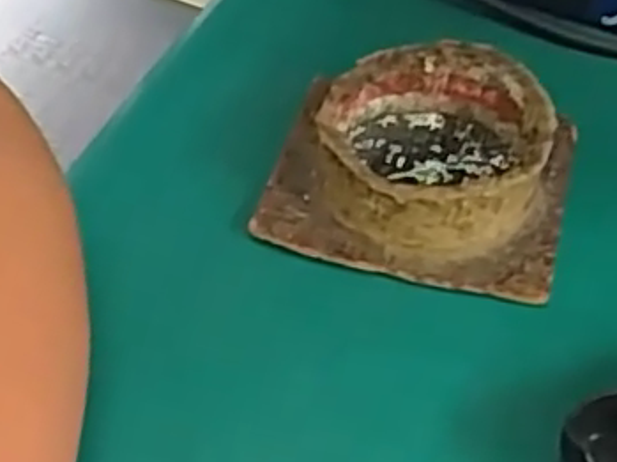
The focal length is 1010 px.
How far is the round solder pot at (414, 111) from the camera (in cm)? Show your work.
Endpoints: (281, 149), (564, 201)
Real size ≈ 10.9 cm
Size in the image = √((564 − 281)² + (201 − 149)²) = 288 px
Distance from the camera = focal length × real size ÷ size in the image = 1010 × 10.9 ÷ 288 = 38.2 cm
